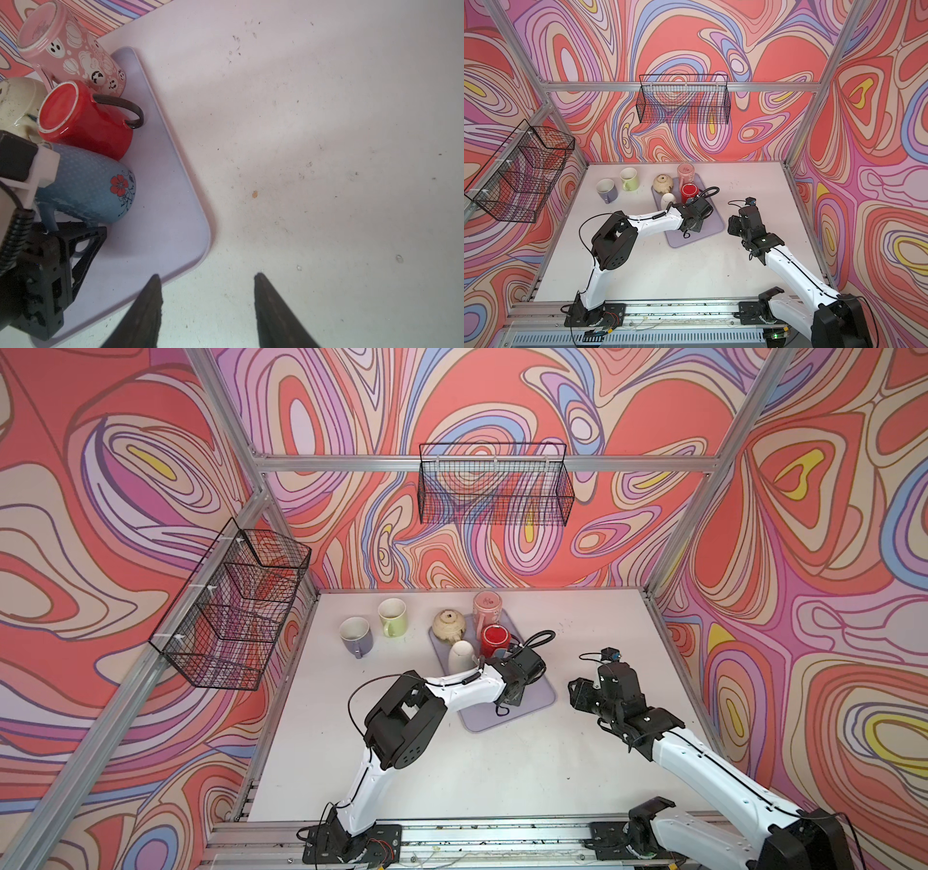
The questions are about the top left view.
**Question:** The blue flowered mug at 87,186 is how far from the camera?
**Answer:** Roughly 7.3in from the viewpoint.

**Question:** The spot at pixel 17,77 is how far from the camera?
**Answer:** Roughly 10.0in from the viewpoint.

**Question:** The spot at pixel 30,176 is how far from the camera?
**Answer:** Roughly 5.2in from the viewpoint.

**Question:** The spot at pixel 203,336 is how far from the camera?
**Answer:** Roughly 7.4in from the viewpoint.

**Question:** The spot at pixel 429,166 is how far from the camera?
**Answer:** Roughly 7.8in from the viewpoint.

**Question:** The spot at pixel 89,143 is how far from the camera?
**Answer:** Roughly 8.8in from the viewpoint.

